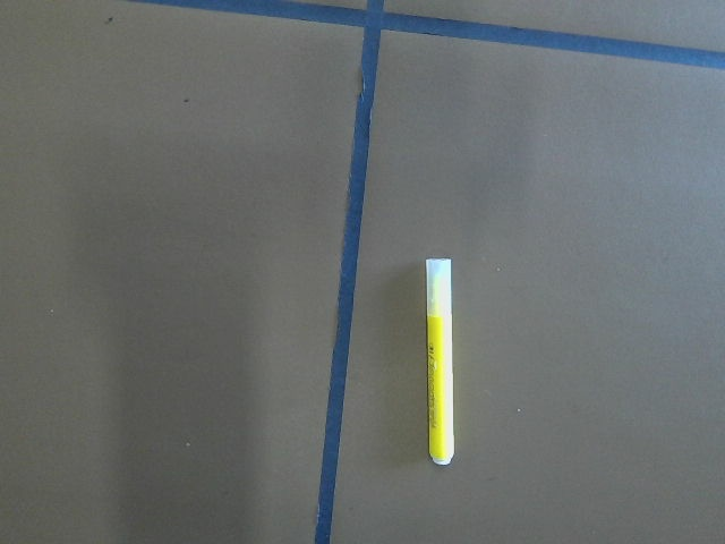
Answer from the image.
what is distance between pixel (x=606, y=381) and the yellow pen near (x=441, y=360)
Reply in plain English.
Pixel (x=606, y=381) and the yellow pen near (x=441, y=360) are 11.4 cm apart.
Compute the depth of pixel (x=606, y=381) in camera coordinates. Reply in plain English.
The depth of pixel (x=606, y=381) is 34.9 cm.
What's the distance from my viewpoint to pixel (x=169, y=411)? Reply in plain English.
Pixel (x=169, y=411) sits 34.2 cm from the camera.
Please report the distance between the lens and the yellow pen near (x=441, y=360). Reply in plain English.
The distance between the lens and the yellow pen near (x=441, y=360) is 33.6 cm.
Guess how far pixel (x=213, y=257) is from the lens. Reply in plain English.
From the lens, pixel (x=213, y=257) is about 33.3 cm away.
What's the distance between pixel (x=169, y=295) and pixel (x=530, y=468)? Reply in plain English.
The straight-line distance between pixel (x=169, y=295) and pixel (x=530, y=468) is 26.5 cm.
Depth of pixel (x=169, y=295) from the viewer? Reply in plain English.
From the look of it, pixel (x=169, y=295) is 33.4 cm from the camera.
